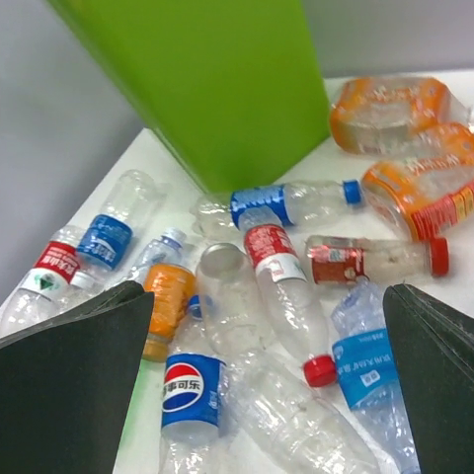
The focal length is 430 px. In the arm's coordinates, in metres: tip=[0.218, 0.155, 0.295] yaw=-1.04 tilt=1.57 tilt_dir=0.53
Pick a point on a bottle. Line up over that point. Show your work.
Bottle: pixel (287, 291)
Going straight down, the gripper lands at: (409, 465)
Offset right in the image ≈ -0.083 m
Offset up in the image ≈ 0.159 m
Image right, in the arm's axes = (cos(yaw), sin(yaw)) = (cos(-1.04), sin(-1.04)) = (0.506, -0.862)
Image up, in the arm's axes = (-sin(yaw), cos(yaw)) = (0.862, 0.506)
Move = offset right × image right + offset up × image up = -0.083 × (0.506, -0.862) + 0.159 × (0.862, 0.506) = (0.095, 0.152) m
New position = tip + move = (0.218, 0.155) + (0.095, 0.152) = (0.313, 0.307) m
Length of the move = √(0.095² + 0.152²) = 0.179 m
Lined up to begin with (within 0.02 m)? 0.179 ≥ 0.02, so no
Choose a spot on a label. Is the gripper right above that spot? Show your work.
Label: pixel (365, 367)
Going straight down, the gripper lands at: (409, 465)
Offset right in the image ≈ -0.019 m
Offset up in the image ≈ 0.077 m
Image right, in the arm's axes = (cos(yaw), sin(yaw)) = (cos(-1.04), sin(-1.04)) = (0.506, -0.862)
Image up, in the arm's axes = (-sin(yaw), cos(yaw)) = (0.862, 0.506)
Move = offset right × image right + offset up × image up = -0.019 × (0.506, -0.862) + 0.077 × (0.862, 0.506) = (0.057, 0.055) m
New position = tip + move = (0.218, 0.155) + (0.057, 0.055) = (0.275, 0.210) m
Length of the move = √(0.057² + 0.055²) = 0.079 m
Lined up (within 0.02 m)? 0.079 ≥ 0.02, so no
